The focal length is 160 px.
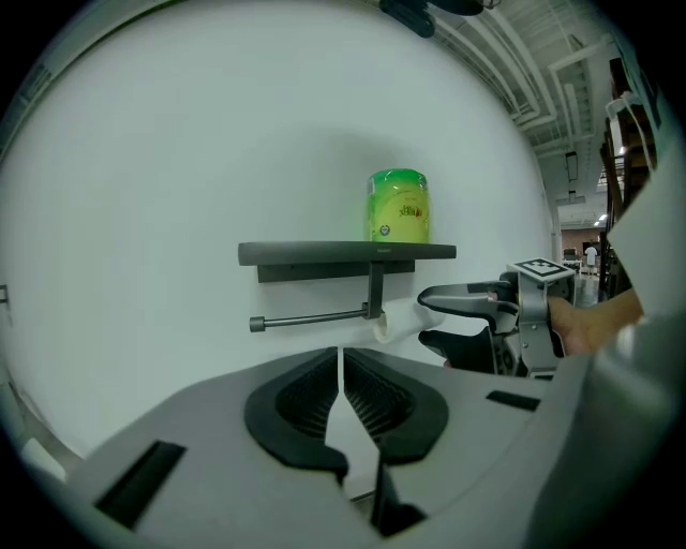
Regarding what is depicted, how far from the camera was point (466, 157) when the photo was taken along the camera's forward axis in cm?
35.2

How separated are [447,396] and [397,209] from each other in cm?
19.3

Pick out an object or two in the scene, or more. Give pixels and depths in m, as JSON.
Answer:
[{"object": "holder bar", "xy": [311, 318], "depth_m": 0.172}]

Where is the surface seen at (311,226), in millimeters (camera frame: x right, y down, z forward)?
(-48, -69, 235)

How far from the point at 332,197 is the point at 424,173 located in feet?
0.744

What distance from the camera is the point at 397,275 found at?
11.58 inches

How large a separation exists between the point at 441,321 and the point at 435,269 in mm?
149

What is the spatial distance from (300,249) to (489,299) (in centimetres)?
19.8

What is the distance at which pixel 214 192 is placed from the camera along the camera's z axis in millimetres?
183

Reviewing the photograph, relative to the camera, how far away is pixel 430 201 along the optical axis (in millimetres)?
309

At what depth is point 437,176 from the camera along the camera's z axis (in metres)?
0.313

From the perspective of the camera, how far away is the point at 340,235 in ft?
0.826

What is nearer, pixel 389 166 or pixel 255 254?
pixel 255 254

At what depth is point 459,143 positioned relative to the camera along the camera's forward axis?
34.0cm

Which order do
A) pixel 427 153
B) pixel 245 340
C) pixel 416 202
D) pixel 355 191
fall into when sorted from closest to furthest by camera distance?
pixel 416 202 → pixel 245 340 → pixel 355 191 → pixel 427 153

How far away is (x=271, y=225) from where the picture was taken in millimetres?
216

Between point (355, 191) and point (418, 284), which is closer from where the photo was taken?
point (355, 191)

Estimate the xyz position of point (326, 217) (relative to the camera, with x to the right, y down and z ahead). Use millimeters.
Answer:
(-26, -86, 242)
